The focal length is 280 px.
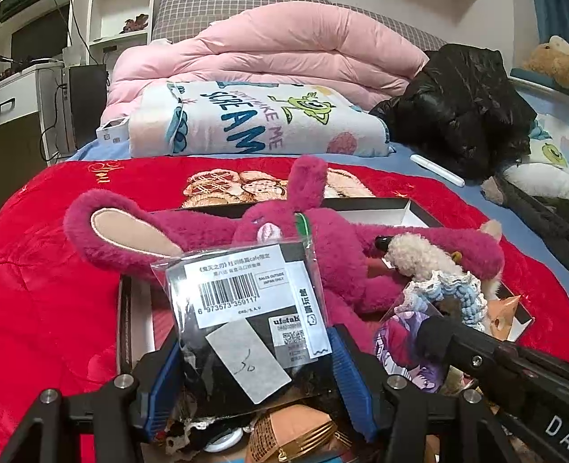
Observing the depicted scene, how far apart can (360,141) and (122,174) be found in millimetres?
506

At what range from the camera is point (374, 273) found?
18.8 centimetres

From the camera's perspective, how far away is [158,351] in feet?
0.28

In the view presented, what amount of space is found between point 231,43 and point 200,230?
0.87m

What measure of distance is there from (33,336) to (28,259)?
0.11 meters

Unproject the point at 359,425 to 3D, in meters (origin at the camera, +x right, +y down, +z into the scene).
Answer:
(0.025, 0.060, 0.068)

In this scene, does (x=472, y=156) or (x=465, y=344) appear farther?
(x=472, y=156)

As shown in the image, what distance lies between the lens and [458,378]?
4.95 inches

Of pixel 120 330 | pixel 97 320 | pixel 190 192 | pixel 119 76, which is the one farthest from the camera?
pixel 119 76

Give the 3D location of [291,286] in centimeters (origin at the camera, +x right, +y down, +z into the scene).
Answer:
(0.3, 2.3, 11.4)

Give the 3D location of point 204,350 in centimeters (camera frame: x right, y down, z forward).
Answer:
(-3.0, 4.6, 9.6)

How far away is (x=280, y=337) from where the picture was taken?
0.10 meters

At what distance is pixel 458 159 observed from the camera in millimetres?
620

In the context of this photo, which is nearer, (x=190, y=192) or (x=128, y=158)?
(x=190, y=192)

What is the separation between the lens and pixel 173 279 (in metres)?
0.10

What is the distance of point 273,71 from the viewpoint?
0.82m

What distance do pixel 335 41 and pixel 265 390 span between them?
1006mm

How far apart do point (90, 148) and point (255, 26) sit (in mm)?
656

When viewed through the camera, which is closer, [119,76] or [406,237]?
[406,237]

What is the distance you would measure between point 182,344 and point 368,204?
0.25 metres

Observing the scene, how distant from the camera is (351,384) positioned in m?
0.08

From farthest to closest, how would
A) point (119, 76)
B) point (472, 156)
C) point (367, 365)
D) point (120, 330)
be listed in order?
point (119, 76), point (472, 156), point (120, 330), point (367, 365)

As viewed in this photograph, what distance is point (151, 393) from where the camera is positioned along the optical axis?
6.3 cm
